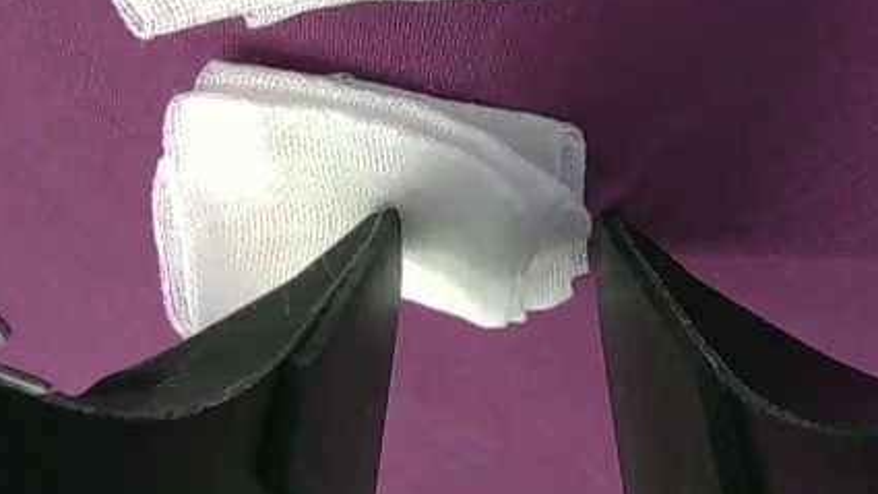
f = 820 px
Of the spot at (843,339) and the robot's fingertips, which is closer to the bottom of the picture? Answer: the spot at (843,339)
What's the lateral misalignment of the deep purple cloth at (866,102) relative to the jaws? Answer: 0.053 m to the right
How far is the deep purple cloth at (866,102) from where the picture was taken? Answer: 0.114 m
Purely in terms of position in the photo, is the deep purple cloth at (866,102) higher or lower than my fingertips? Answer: higher
